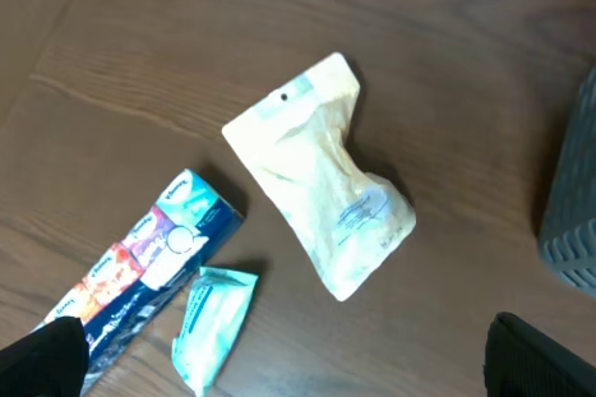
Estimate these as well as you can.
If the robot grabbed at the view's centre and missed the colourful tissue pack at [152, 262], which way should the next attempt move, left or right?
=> Left
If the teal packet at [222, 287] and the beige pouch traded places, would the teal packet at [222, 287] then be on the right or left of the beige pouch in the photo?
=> Right
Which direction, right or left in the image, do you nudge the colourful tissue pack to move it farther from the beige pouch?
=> Left
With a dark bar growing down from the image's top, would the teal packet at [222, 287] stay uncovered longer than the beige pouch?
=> Yes
